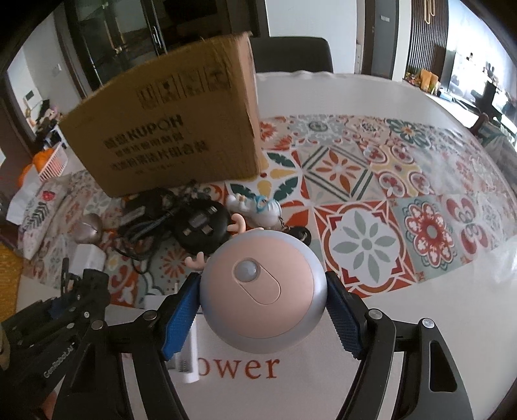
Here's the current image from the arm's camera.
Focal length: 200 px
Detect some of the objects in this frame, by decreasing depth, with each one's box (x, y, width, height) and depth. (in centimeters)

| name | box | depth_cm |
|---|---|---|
| white figurine keychain | [226, 194, 85, 52] | 16.8 |
| black round device | [171, 199, 60, 56] | 16.6 |
| cardboard box | [60, 34, 200, 162] | 14.3 |

